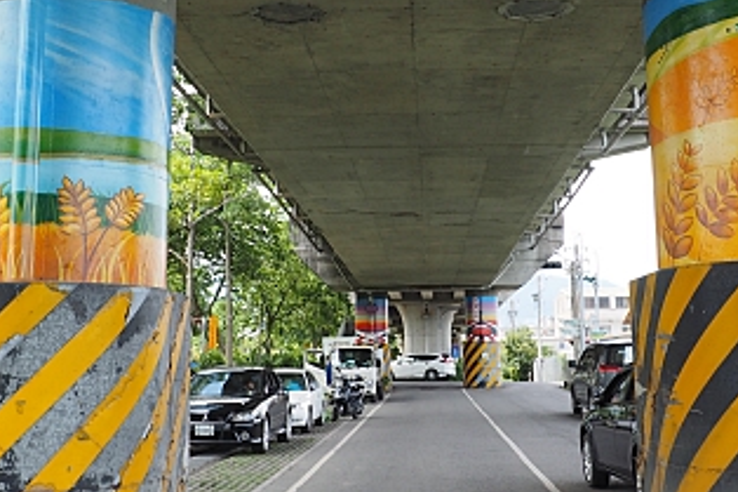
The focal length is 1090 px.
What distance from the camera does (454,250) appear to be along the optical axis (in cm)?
4006

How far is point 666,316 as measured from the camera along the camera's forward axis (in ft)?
25.3

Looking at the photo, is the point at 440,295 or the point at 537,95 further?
the point at 440,295

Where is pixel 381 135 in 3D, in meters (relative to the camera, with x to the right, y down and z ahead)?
(0.24, -2.08, 20.24)

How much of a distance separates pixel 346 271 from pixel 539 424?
79.9 feet

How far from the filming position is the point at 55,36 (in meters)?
7.72

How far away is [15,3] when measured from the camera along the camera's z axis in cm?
787

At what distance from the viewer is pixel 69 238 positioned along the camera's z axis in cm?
767

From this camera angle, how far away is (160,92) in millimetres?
8258

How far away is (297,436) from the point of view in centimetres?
2415

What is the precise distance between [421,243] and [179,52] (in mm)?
22965

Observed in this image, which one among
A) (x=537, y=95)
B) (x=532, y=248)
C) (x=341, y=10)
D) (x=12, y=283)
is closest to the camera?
(x=12, y=283)

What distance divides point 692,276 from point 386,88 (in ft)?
32.2

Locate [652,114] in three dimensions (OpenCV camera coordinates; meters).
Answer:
(2.20, -1.03, 8.38)

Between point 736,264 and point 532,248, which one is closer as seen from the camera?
point 736,264

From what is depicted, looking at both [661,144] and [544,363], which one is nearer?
[661,144]

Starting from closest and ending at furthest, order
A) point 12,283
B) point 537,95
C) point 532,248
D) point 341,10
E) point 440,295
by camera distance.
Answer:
point 12,283, point 341,10, point 537,95, point 532,248, point 440,295

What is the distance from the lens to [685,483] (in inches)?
293

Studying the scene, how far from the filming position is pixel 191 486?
14724 millimetres

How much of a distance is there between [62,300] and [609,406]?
7.80m

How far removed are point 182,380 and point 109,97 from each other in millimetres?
2117

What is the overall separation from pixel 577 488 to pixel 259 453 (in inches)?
291

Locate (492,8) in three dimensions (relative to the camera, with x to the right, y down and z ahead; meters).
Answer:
(1.50, -2.88, 12.95)
